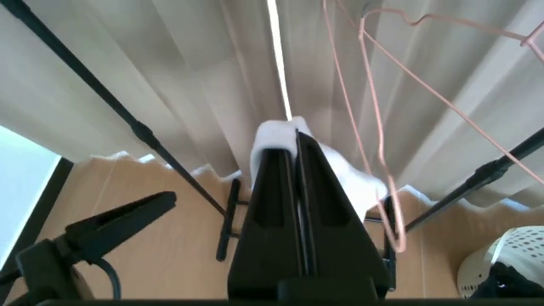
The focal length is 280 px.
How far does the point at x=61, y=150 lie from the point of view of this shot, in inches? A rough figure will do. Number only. 58
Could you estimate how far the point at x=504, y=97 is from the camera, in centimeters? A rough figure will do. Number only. 63
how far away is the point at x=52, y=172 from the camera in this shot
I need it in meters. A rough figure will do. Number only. 1.57
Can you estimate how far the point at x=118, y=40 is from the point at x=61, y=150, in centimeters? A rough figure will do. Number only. 118
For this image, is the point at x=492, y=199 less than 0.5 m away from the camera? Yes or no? no
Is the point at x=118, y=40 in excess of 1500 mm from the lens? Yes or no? no
